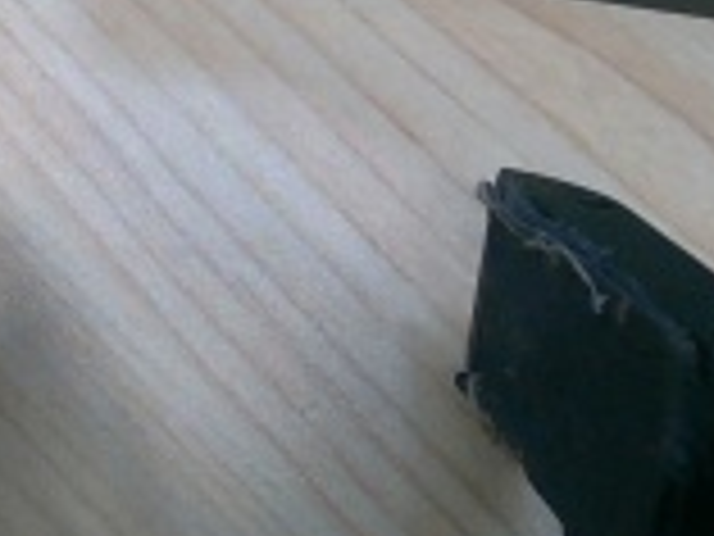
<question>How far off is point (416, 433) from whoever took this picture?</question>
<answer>11.0 cm</answer>
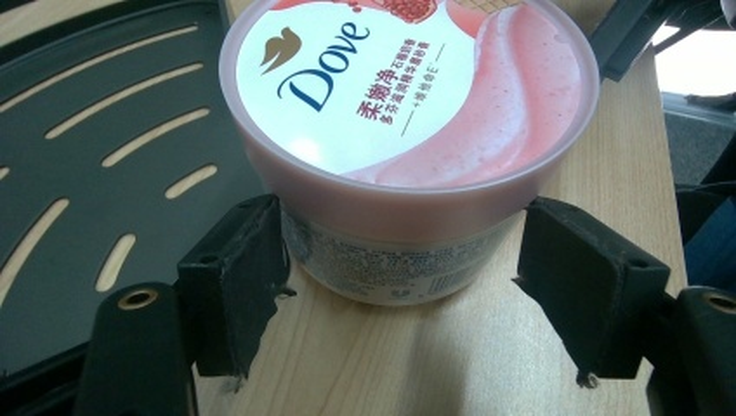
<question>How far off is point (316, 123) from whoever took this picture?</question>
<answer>7.7 cm</answer>
